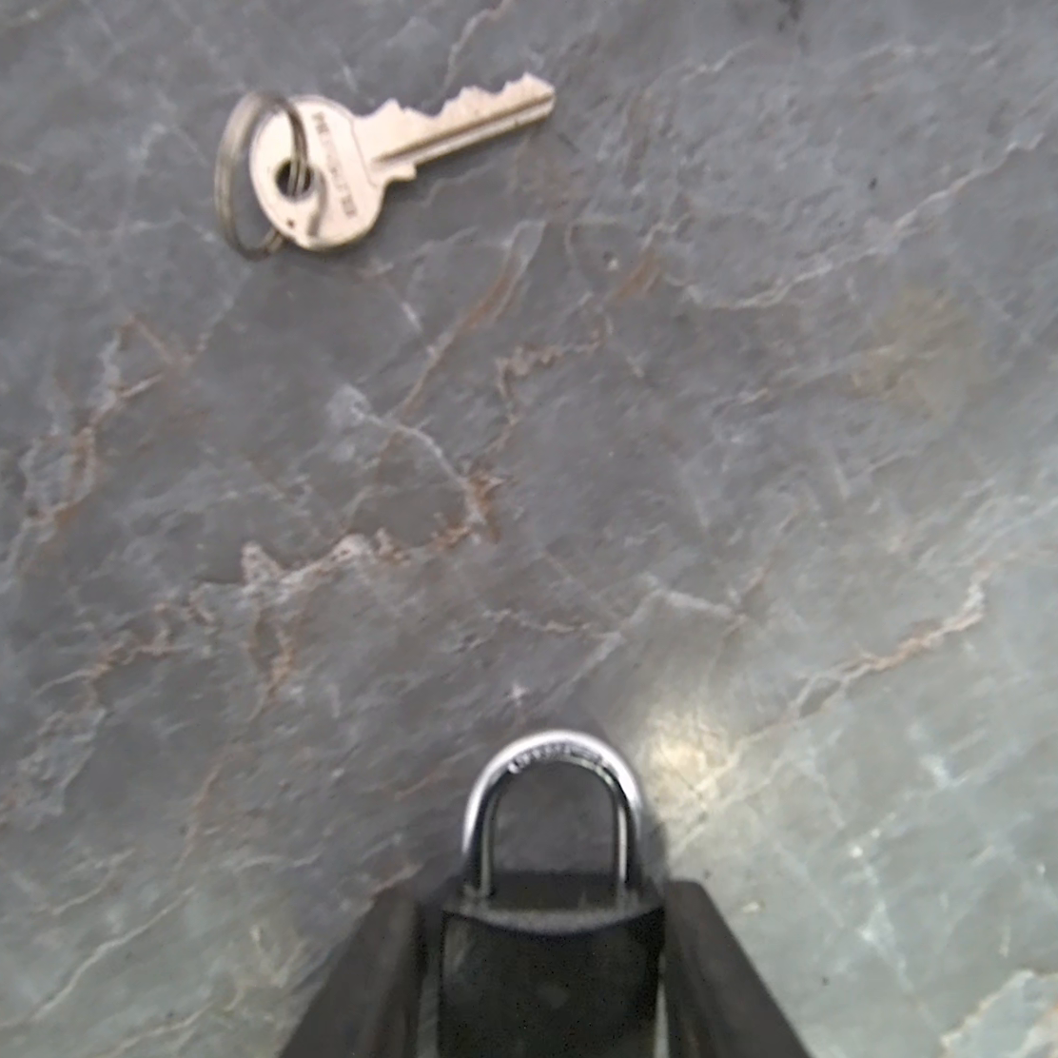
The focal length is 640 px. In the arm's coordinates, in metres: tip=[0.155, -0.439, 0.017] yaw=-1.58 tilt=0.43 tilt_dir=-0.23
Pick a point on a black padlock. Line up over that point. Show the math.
Black padlock: at (540, 1000)
Going straight down, the gripper lands at: (523, 933)
Gap right in the image ≈ 0.001 m
Gap up in the image ≈ 0.000 m
Image right, in the arm's axes = (cos(yaw), sin(yaw)) = (cos(-1.58), sin(-1.58)) = (-0.009, -1.000)
Image up, in the arm's axes = (-sin(yaw), cos(yaw)) = (1.000, -0.009)
Move = gap right × image right + gap up × image up = 0.001 × (-0.009, -1.000) + 0.000 × (1.000, -0.009) = (0.000, -0.001) m
New position = tip + move = (0.155, -0.439) + (0.000, -0.001) = (0.155, -0.440) m
Distance to move = √(0.000² + (-0.001)²) = 0.001 m
Lined up to begin with (within 0.02 m)? 0.001 < 0.02, so yes
